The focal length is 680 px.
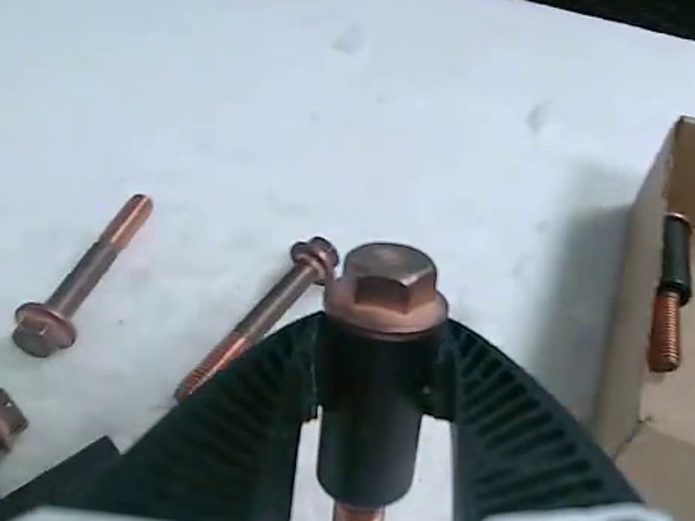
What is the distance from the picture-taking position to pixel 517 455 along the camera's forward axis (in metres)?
0.093

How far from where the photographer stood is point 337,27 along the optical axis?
0.411 metres

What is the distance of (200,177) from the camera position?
30.3 cm

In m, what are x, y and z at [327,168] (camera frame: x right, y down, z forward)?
(-0.010, -0.043, 0.317)

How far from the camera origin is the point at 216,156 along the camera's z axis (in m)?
0.314

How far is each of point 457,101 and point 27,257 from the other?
0.732 feet

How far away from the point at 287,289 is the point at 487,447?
0.549 feet

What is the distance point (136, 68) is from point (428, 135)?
0.509 ft

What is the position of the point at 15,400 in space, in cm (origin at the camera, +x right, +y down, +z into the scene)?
(-10.4, 4.4, 22.6)

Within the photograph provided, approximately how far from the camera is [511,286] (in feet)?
0.906

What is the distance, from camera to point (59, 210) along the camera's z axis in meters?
0.283

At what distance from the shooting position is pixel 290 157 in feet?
1.047

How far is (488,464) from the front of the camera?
92mm

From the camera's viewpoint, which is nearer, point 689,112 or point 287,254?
point 287,254

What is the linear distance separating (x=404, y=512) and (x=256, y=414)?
5.17 inches

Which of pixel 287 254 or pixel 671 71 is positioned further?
pixel 671 71

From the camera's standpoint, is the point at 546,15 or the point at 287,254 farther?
the point at 546,15

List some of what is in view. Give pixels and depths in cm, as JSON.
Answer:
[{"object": "held sleeve", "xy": [366, 420], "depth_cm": 12.0}, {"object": "held bolt", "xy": [383, 287], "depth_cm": 11.3}]
